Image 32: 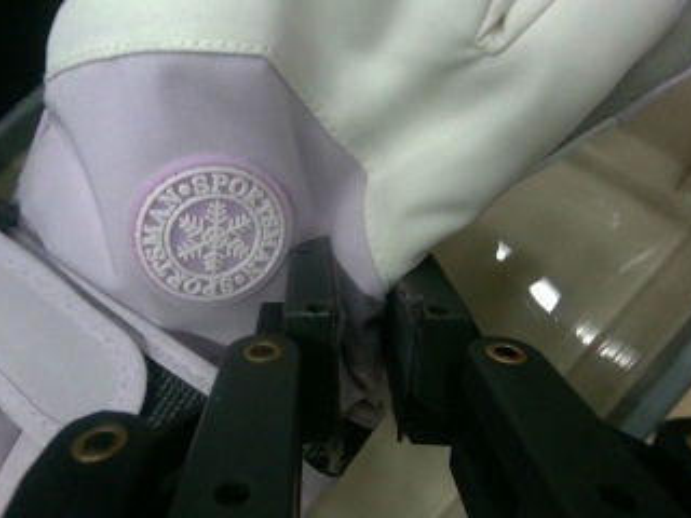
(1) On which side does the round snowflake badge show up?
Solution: left
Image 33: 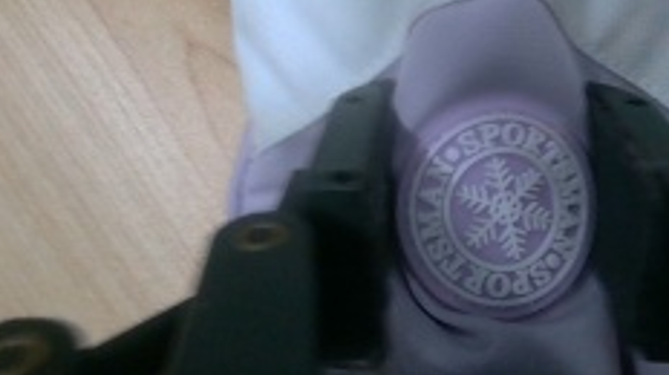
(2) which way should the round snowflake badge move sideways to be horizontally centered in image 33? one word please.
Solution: left
